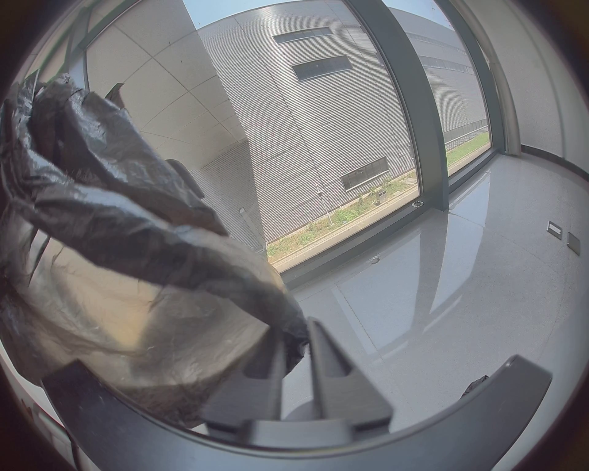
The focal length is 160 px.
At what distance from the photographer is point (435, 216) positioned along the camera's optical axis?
28.05 inches

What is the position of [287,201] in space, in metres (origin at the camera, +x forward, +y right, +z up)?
(0.724, -0.027, 0.156)

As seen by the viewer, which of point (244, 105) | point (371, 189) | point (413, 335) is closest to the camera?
point (413, 335)

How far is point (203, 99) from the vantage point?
489 mm

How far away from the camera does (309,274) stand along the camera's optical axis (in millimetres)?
785

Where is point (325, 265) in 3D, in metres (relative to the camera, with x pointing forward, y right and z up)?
(0.781, 0.160, -0.155)

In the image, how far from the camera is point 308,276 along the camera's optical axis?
78.7cm

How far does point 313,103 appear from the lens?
0.562 m

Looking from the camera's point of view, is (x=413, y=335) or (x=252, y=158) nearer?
(x=413, y=335)

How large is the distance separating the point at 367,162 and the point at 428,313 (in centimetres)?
70.5

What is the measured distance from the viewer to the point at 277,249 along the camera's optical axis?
2.680ft

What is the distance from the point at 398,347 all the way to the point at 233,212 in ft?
2.700

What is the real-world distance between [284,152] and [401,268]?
28.29 inches

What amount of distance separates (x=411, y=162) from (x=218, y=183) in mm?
1034

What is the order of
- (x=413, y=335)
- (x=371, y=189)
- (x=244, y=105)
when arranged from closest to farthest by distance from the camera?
(x=413, y=335) → (x=244, y=105) → (x=371, y=189)

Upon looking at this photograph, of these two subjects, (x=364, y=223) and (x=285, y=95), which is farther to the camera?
(x=364, y=223)

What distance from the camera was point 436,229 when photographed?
649 millimetres

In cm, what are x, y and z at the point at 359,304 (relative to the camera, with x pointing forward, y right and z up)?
(57.5, 26.4, -28.0)

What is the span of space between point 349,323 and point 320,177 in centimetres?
63.2

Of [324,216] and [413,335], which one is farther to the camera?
[324,216]

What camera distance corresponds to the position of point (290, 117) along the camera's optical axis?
0.574 metres

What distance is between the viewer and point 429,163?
2.151ft

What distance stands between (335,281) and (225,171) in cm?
70.8
